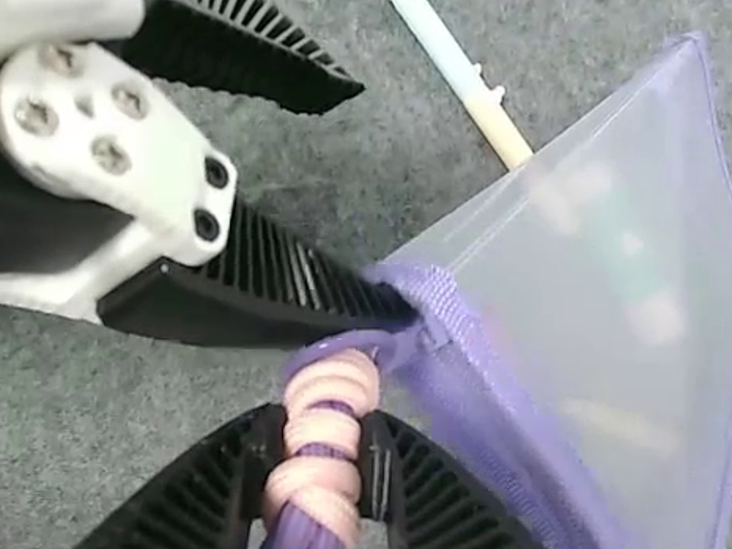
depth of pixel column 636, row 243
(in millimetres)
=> about 222 millimetres
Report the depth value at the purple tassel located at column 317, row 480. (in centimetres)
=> about 11.6 centimetres
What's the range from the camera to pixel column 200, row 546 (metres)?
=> about 0.093 metres
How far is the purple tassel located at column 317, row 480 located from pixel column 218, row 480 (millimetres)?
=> about 17 millimetres
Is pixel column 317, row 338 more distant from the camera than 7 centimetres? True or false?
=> true
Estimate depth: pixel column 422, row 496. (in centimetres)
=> about 10.7 centimetres
